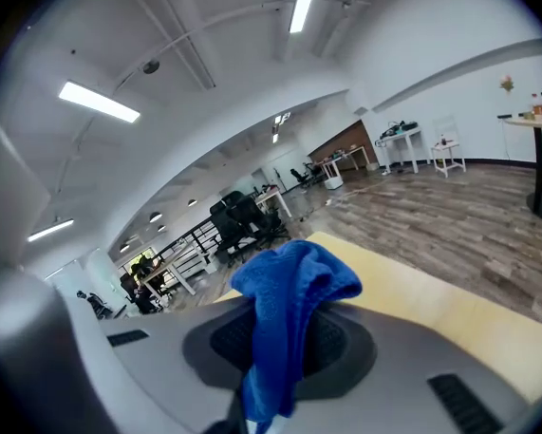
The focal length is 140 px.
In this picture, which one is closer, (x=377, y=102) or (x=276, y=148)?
(x=377, y=102)

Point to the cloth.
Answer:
(288, 292)

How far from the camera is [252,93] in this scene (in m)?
2.473

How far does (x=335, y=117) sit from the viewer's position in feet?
12.177

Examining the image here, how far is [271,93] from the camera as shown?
97.44 inches

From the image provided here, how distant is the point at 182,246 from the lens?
2805mm

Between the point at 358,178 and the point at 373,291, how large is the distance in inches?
159.13

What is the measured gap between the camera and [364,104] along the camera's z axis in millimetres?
2359

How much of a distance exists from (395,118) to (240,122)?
10.541 ft

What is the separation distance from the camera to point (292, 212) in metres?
3.684

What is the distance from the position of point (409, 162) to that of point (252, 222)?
11.799 feet

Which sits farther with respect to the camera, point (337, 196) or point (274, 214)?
point (337, 196)

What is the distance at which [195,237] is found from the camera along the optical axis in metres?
3.100

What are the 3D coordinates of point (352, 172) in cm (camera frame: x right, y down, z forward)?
(274.0, -154.6, 428.6)

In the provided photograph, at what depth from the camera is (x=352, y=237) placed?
1.449 meters

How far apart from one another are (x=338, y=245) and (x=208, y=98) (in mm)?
3679

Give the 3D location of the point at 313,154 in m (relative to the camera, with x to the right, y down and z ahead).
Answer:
(1.592, -2.409, 5.058)

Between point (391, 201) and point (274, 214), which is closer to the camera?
point (391, 201)
